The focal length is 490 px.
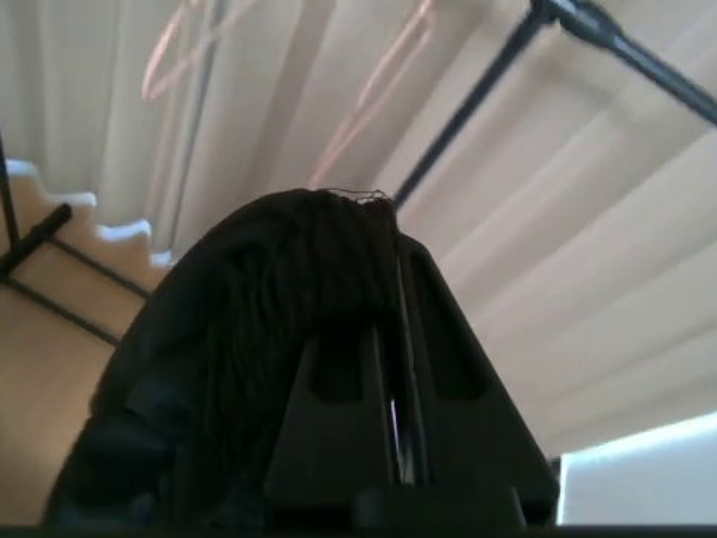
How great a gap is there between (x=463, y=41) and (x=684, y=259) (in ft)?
1.922

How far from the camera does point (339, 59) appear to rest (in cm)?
88.7

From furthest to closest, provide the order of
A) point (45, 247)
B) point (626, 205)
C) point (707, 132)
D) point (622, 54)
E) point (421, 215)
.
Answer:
point (45, 247)
point (421, 215)
point (626, 205)
point (707, 132)
point (622, 54)

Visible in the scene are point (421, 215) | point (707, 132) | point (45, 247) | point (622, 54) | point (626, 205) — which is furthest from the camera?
point (45, 247)

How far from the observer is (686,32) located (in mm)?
687

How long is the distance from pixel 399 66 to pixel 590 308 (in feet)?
2.221

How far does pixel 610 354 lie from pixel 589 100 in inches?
26.16

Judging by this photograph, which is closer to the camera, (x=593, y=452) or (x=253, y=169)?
(x=253, y=169)

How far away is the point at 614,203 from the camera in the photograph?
0.904m

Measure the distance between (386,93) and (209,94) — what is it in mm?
372

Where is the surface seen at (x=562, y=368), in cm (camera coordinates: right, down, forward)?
(53.8, 26.4, 128.8)

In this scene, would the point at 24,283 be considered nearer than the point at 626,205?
No

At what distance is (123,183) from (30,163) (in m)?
0.407

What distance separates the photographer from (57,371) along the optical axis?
120.3 cm

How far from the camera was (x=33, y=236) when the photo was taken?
1334 millimetres

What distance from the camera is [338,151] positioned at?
3.534 feet

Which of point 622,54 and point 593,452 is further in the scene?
point 593,452

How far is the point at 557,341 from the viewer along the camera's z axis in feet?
3.996

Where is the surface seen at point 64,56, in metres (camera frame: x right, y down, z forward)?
(-0.683, -0.495, 1.096)

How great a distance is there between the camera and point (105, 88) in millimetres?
1154

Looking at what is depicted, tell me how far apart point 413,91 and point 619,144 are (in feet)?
1.199

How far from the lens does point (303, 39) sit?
0.892 meters

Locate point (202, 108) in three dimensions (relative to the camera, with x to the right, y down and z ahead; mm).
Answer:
(-337, -346, 1033)
